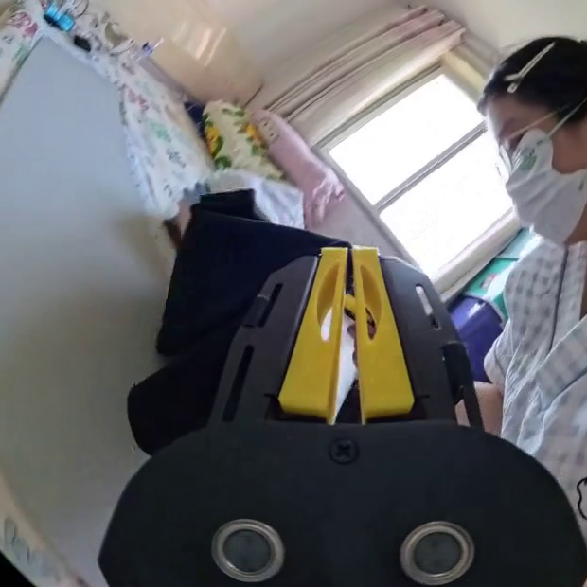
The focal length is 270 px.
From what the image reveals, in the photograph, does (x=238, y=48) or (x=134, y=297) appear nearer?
(x=134, y=297)

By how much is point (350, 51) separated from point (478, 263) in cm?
201.8

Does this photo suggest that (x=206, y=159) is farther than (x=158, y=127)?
Yes

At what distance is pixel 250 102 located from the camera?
2.033 meters

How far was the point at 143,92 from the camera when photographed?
40.03 inches

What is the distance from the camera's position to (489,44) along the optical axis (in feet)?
3.822

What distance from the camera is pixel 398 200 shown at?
1894 millimetres

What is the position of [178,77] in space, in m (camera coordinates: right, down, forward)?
(-0.972, -1.529, 1.497)

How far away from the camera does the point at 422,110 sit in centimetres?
173.8

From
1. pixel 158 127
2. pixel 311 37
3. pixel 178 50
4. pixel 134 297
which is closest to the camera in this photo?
pixel 134 297

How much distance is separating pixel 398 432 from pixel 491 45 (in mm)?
2896

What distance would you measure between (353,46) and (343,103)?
622 millimetres

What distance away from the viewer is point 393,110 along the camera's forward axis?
72.44 inches

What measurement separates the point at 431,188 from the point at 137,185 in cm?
197.2

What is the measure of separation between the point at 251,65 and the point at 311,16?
69.1 cm

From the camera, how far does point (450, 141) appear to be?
1.676m

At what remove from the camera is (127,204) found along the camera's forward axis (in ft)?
1.920

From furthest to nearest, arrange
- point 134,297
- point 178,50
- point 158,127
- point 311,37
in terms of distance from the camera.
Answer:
point 311,37 → point 178,50 → point 158,127 → point 134,297

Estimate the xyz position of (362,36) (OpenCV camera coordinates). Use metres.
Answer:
(0.474, -2.175, 1.513)

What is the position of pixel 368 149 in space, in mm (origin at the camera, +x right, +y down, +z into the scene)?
(608, -1217, 1957)

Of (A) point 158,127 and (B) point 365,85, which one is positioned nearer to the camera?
(A) point 158,127

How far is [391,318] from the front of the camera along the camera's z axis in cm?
8.3

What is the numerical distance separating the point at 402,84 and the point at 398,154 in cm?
71.2
